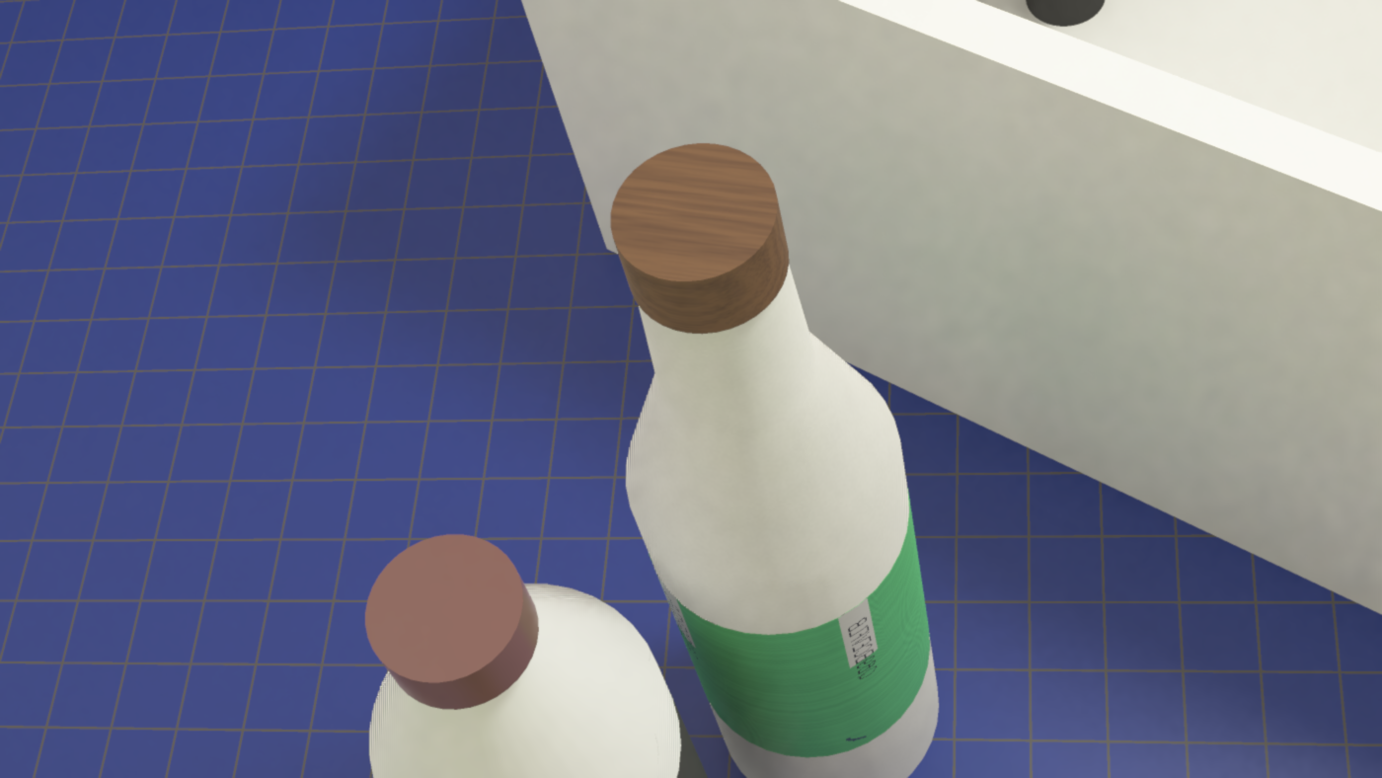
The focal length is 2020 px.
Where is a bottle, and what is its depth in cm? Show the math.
Location: (769, 487)
Endpoints: (626, 486), (900, 445)
Span in the image = sqrt((900 - 626)^2 + (486 - 445)^2) = 277 px
Physical span ≈ 5.9 cm
Distance from the camera = focal length * physical span / span in the image = 2020 * 5.9 / 277 = 43.0 cm
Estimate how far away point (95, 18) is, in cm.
73.4
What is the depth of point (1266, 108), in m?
0.627
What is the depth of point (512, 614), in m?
0.370
